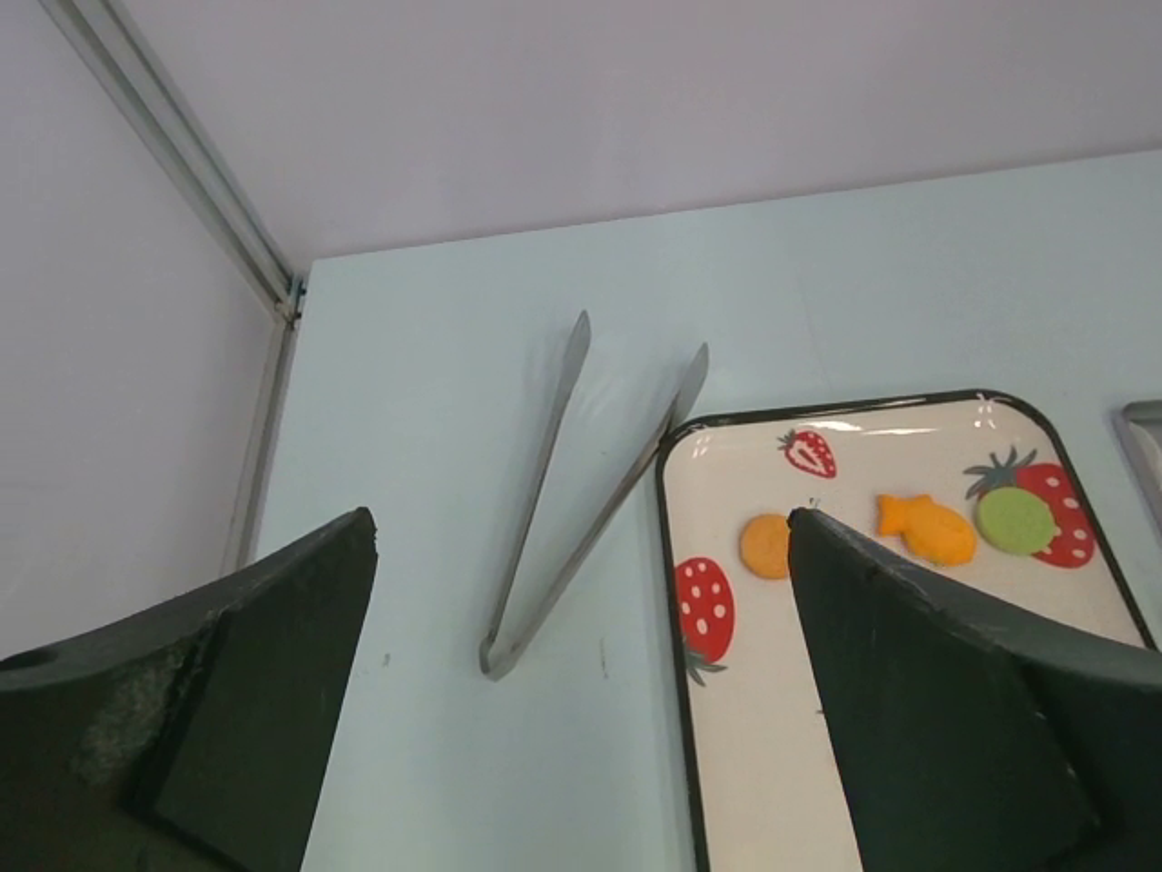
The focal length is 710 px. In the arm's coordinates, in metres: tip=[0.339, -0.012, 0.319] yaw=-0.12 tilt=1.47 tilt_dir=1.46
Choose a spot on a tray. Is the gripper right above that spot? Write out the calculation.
Tray: pixel (768, 809)
Spot straight below the gripper: (650, 768)
Gap right in the picture ≈ 0.063 m
Gap up in the picture ≈ -0.024 m
Picture right, in the arm's axes = (cos(yaw), sin(yaw)) = (cos(-0.12), sin(-0.12)) = (0.993, -0.120)
Picture up, in the arm's axes = (-sin(yaw), cos(yaw)) = (0.120, 0.993)
Move = gap right * picture right + gap up * picture up = 0.063 * (0.993, -0.120) + (-0.024) * (0.120, 0.993) = (0.060, -0.031) m
New position = tip + move = (0.339, -0.012) + (0.060, -0.031) = (0.399, -0.043) m
Length of the move = sqrt(0.060^2 + (-0.031)^2) = 0.068 m
Lined up (within 0.02 m)? 0.068 >= 0.02, so no
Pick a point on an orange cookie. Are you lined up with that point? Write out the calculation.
Orange cookie: pixel (765, 544)
Spot straight below the gripper: (650, 768)
Gap right in the picture ≈ 0.081 m
Gap up in the picture ≈ 0.129 m
Picture right, in the arm's axes = (cos(yaw), sin(yaw)) = (cos(-0.12), sin(-0.12)) = (0.993, -0.120)
Picture up, in the arm's axes = (-sin(yaw), cos(yaw)) = (0.120, 0.993)
Move = gap right * picture right + gap up * picture up = 0.081 * (0.993, -0.120) + 0.129 * (0.120, 0.993) = (0.096, 0.118) m
New position = tip + move = (0.339, -0.012) + (0.096, 0.118) = (0.435, 0.106) m
Length of the move = sqrt(0.096^2 + 0.118^2) = 0.152 m
Lined up (within 0.02 m)? 0.152 >= 0.02, so no
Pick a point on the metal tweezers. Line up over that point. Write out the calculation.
Metal tweezers: pixel (498, 663)
Spot straight below the gripper: (650, 768)
Gap right in the picture ≈ -0.092 m
Gap up in the picture ≈ 0.061 m
Picture right, in the arm's axes = (cos(yaw), sin(yaw)) = (cos(-0.12), sin(-0.12)) = (0.993, -0.120)
Picture up, in the arm's axes = (-sin(yaw), cos(yaw)) = (0.120, 0.993)
Move = gap right * picture right + gap up * picture up = -0.092 * (0.993, -0.120) + 0.061 * (0.120, 0.993) = (-0.084, 0.072) m
New position = tip + move = (0.339, -0.012) + (-0.084, 0.072) = (0.255, 0.060) m
Length of the move = sqrt((-0.084)^2 + 0.072^2) = 0.111 m
Lined up to begin with (within 0.02 m)? 0.111 >= 0.02, so no
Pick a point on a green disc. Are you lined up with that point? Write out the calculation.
Green disc: pixel (1014, 518)
Spot straight below the gripper: (650, 768)
Gap right in the picture ≈ 0.237 m
Gap up in the picture ≈ 0.136 m
Picture right, in the arm's axes = (cos(yaw), sin(yaw)) = (cos(-0.12), sin(-0.12)) = (0.993, -0.120)
Picture up, in the arm's axes = (-sin(yaw), cos(yaw)) = (0.120, 0.993)
Move = gap right * picture right + gap up * picture up = 0.237 * (0.993, -0.120) + 0.136 * (0.120, 0.993) = (0.252, 0.107) m
New position = tip + move = (0.339, -0.012) + (0.252, 0.107) = (0.591, 0.095) m
Length of the move = sqrt(0.252^2 + 0.107^2) = 0.274 m
Lined up (within 0.02 m)? 0.274 >= 0.02, so no
